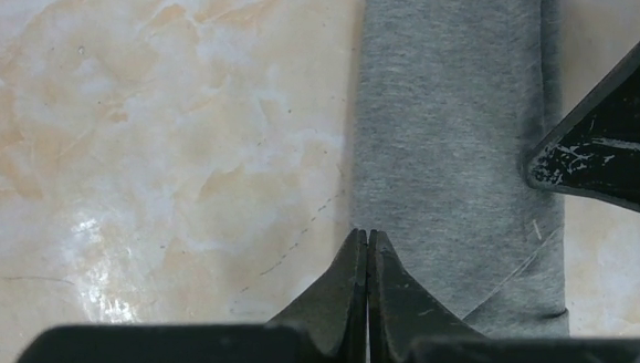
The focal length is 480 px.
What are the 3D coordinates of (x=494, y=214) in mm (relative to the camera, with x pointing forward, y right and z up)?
(192, 72, -14)

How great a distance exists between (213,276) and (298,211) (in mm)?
43

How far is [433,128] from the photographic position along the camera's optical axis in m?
0.191

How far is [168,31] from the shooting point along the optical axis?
7.80 inches

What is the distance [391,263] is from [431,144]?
3.54 inches

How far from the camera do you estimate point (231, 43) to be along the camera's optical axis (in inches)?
7.83

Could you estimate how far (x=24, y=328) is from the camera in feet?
0.653

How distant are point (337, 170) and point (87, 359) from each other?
0.170 metres

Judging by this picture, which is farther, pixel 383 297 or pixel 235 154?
pixel 235 154

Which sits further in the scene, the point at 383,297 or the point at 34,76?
the point at 34,76

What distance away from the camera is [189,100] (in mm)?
199

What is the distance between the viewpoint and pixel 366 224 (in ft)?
0.612

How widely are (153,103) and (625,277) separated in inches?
8.65

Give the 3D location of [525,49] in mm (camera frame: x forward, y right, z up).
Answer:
(193, 87, 56)

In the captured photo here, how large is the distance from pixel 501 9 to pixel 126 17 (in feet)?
0.503

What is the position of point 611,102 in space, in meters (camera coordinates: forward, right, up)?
(0.142, 0.093, 0.025)

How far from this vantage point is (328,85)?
20.0cm

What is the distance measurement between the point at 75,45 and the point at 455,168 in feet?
0.521

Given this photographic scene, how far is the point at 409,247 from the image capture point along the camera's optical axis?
186mm

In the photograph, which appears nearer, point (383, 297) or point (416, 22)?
point (383, 297)

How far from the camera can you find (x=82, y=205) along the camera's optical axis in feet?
0.652
